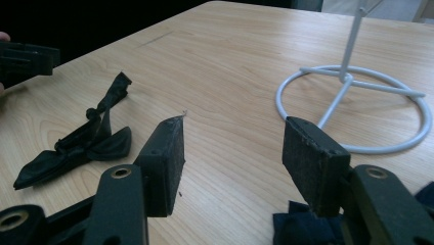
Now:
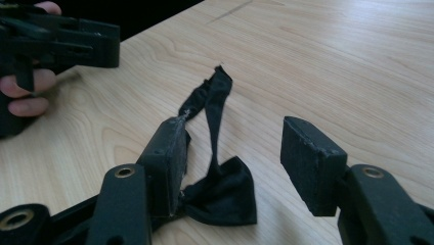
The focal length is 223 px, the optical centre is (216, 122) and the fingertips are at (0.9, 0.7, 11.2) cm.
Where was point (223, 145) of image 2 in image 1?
[122, 121]
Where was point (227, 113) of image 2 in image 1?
[130, 104]
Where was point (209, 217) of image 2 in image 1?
[101, 157]
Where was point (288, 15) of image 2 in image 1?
[192, 41]
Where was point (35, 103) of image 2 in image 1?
out of view
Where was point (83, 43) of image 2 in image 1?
[23, 58]
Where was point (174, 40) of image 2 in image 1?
[107, 60]
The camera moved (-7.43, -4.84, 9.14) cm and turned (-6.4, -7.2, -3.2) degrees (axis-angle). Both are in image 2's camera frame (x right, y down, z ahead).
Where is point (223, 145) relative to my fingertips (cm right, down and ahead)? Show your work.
Same point in image 1: (122, 121)
Lens distortion: small
With the camera's turn undone = (122, 121) rotated by (6.4, 7.2, 3.2) degrees = (154, 92)
Parallax in x = 154 - 223 = -69 px
Pixels from centre = 154 - 216 = -62 px
Depth = (focal length * move right - pixels from centre * move ahead) / parallax = (223 * (-7.43) - (-62) * 9.14) / (-69) = (-1656.89 - (-566.68)) / (-69) = -1090.21 / (-69) = 15.8 cm
Right of the camera = (x - centre x) * depth / focal length = (223 - 216) * 15.8 / 223 = 0.5 cm
Down from the camera = (y - centre y) * depth / focal length = (145 - 122) * 15.8 / 223 = 1.6 cm
From the fingertips = (right, down, depth) - fingertips = (0.5, 1.6, 15.8) - (0.9, 0.7, 11.2) = (-0.4, 0.9, 4.6) cm
Would closing now pinch that exact spot? no
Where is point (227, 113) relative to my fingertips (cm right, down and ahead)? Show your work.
Same point in image 1: (130, 104)
Lens distortion: small
With the camera's turn undone = (130, 104) rotated by (6.4, 7.2, 3.2) degrees = (162, 76)
Parallax in x = 162 - 227 = -65 px
Pixels from centre = 162 - 216 = -54 px
Depth = (focal length * move right - pixels from centre * move ahead) / parallax = (223 * (-7.43) - (-54) * 9.14) / (-65) = (-1656.89 - (-493.56)) / (-65) = -1163.33 / (-65) = 17.9 cm
Right of the camera = (x - centre x) * depth / focal length = (227 - 216) * 17.9 / 223 = 0.9 cm
Down from the camera = (y - centre y) * depth / focal length = (113 - 122) * 17.9 / 223 = -0.7 cm
From the fingertips = (right, down, depth) - fingertips = (0.9, -0.7, 17.9) - (0.9, 0.7, 11.2) = (0.0, -1.4, 6.7) cm
Would closing now pinch that exact spot? no
